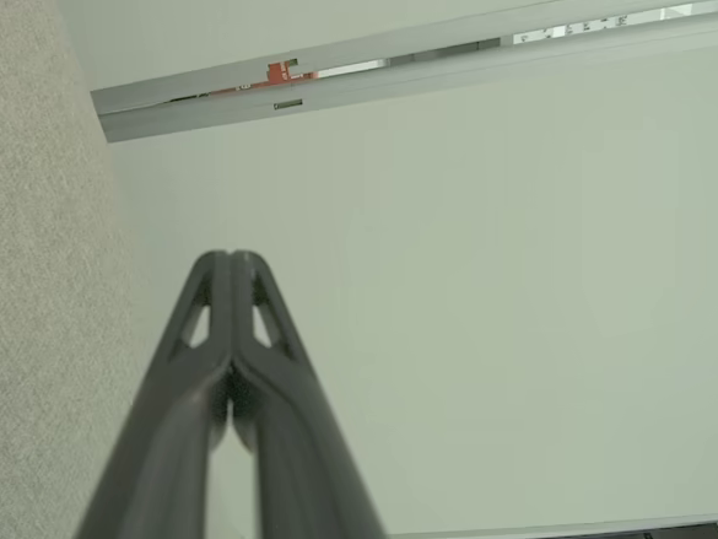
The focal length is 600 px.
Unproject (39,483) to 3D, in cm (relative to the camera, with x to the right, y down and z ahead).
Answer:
(-13.8, 9.5, 24.3)

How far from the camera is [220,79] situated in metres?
0.687

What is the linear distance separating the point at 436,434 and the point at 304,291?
15.31 inches

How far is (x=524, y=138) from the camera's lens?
78.8cm

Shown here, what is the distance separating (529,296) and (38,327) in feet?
2.578

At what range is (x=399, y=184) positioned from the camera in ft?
2.641

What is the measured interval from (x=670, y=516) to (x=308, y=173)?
1009mm

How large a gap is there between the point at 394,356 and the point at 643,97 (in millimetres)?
480

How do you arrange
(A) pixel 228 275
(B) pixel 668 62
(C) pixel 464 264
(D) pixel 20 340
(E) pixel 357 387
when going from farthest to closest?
(E) pixel 357 387, (C) pixel 464 264, (B) pixel 668 62, (D) pixel 20 340, (A) pixel 228 275

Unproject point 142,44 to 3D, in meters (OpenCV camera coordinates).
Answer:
(-0.244, -0.261, 0.647)

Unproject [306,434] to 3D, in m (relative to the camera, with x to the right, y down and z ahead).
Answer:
(-0.006, 0.019, 0.070)

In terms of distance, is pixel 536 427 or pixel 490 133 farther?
pixel 536 427

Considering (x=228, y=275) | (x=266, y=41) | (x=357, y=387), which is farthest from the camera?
(x=357, y=387)

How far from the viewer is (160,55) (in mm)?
657

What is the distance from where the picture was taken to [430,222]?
0.846m

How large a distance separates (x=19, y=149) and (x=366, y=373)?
0.800m

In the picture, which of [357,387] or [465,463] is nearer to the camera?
[357,387]

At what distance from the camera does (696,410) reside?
1129mm

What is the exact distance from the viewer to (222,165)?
75.3 cm

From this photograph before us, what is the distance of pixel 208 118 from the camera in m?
0.713

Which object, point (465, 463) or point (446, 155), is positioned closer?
point (446, 155)

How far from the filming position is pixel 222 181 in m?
0.766

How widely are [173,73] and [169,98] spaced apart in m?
0.034
